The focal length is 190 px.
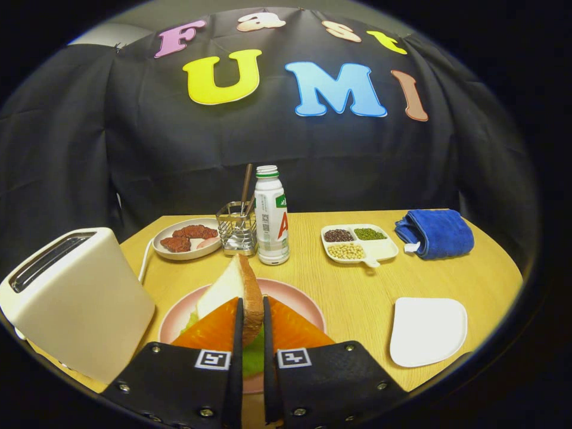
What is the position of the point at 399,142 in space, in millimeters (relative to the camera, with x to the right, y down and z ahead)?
(491, -340, 640)

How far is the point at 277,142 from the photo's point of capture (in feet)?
2.074

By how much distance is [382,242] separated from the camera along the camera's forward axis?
383mm

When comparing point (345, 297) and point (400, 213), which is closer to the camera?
point (345, 297)

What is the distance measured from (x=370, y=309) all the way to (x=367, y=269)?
0.106 m

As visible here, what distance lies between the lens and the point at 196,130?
0.580 m

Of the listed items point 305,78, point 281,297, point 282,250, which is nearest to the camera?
point 281,297

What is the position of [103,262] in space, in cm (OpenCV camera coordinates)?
(-18.7, 5.9, 12.4)

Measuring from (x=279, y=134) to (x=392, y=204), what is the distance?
1.858 ft

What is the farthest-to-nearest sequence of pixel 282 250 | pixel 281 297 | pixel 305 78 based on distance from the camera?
pixel 305 78 > pixel 282 250 > pixel 281 297

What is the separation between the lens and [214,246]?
40.1 cm

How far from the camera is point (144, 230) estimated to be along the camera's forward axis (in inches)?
20.58

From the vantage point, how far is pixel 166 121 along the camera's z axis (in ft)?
1.787

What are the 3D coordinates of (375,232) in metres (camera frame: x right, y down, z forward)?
(0.223, 0.048, 0.435)

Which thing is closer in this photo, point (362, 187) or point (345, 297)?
point (345, 297)

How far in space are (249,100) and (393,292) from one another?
75.1 cm

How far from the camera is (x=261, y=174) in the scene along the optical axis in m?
0.305

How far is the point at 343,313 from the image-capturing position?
233 mm

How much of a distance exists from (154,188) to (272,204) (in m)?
0.606

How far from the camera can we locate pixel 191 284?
0.295 meters

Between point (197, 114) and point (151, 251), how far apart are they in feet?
1.861

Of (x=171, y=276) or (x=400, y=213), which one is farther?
(x=400, y=213)

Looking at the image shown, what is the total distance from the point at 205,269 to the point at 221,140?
509mm
